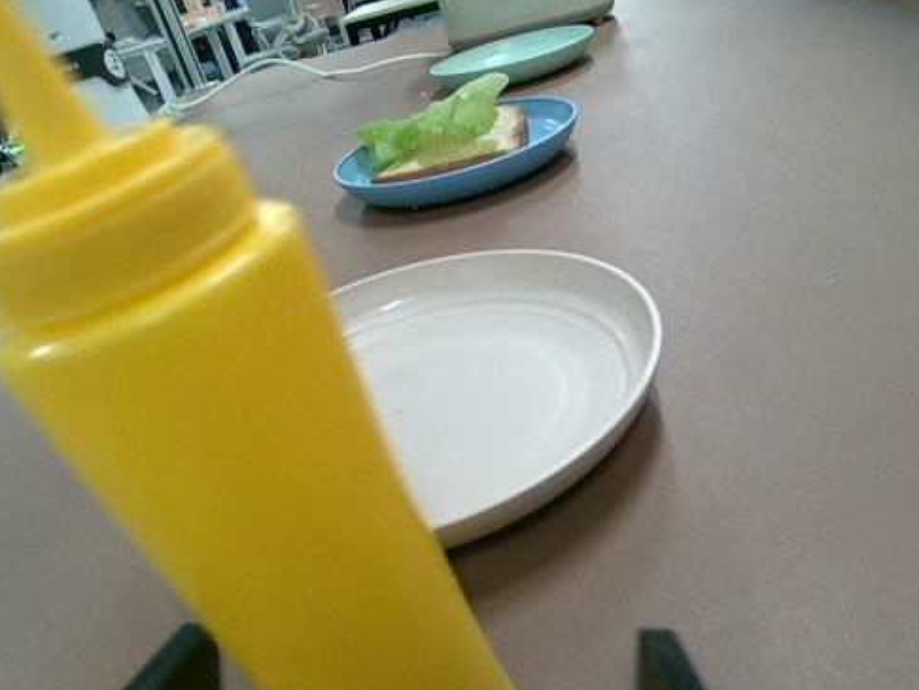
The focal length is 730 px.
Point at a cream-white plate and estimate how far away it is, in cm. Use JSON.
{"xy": [505, 362], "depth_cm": 30.8}
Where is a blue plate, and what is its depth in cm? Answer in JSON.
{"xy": [422, 191], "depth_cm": 50.8}
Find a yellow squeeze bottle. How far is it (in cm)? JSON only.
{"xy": [169, 343], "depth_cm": 8.6}
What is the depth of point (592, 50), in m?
0.888
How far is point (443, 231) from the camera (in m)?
0.484
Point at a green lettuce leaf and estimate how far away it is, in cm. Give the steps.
Position in the image: (464, 116)
Edge pixels: (369, 151), (496, 99)
Span in pixels = √((496 − 369)² + (151 − 99)²) = 137 px
Actual span ≈ 11.0 cm
Distance from the camera = focal length × actual span / span in pixels = 730 × 11.0 / 137 = 58.6 cm
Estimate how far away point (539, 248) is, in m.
0.422
